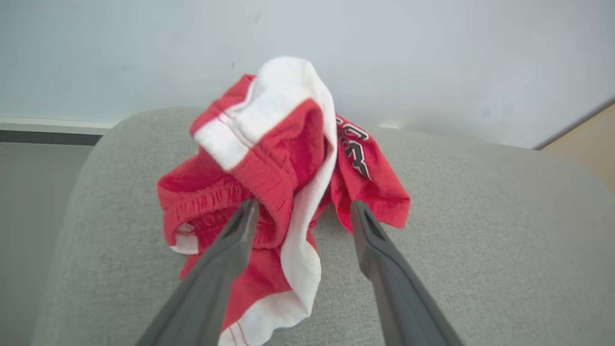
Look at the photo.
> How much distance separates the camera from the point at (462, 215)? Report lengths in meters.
Roughly 0.232 meters.
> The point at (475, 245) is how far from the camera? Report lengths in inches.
Maybe 8.4 inches.
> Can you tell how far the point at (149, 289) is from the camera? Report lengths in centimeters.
Approximately 15.3 centimeters.
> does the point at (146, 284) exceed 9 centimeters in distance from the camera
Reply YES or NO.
YES
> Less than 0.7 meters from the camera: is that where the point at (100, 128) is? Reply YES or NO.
YES
